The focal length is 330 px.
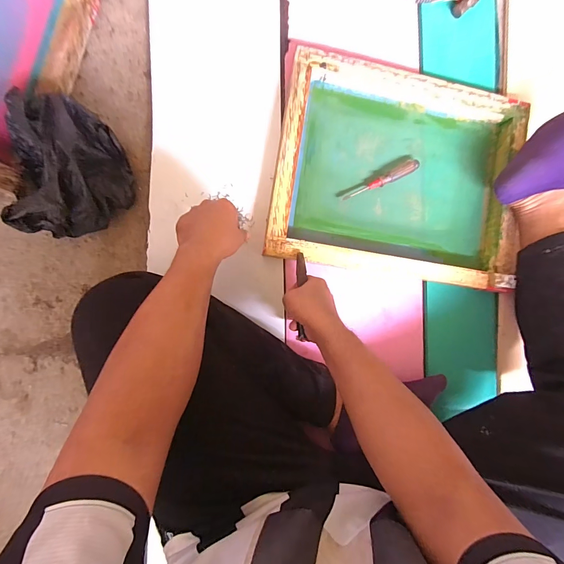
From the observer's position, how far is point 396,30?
0.635 m

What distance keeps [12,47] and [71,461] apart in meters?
0.559

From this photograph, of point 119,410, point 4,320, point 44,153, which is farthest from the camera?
point 4,320

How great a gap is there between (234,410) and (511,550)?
34.8 cm

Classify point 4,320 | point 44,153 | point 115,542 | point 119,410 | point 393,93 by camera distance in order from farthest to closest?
point 393,93, point 4,320, point 44,153, point 119,410, point 115,542

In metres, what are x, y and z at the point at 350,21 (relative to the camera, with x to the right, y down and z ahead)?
(0.131, -0.498, 0.627)

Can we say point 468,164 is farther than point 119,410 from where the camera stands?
Yes

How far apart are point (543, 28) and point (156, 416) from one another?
3.303 ft

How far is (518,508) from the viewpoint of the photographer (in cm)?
44.8

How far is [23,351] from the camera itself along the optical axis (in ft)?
1.808

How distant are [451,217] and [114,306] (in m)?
0.616

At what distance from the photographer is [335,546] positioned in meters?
0.340

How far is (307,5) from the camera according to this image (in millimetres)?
605

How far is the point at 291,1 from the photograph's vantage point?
0.596 meters

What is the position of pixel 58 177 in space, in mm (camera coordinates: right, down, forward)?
(-313, -146, 460)

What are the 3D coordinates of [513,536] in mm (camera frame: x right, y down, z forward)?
(190, 209, 270)

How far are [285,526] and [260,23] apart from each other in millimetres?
772

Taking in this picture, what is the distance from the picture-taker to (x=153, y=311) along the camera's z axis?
377 mm

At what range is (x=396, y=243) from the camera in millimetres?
621

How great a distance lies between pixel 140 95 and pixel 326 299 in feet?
1.579

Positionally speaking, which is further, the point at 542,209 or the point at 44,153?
the point at 542,209

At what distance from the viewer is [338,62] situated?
0.574 m

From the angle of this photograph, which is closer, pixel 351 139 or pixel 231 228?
pixel 231 228
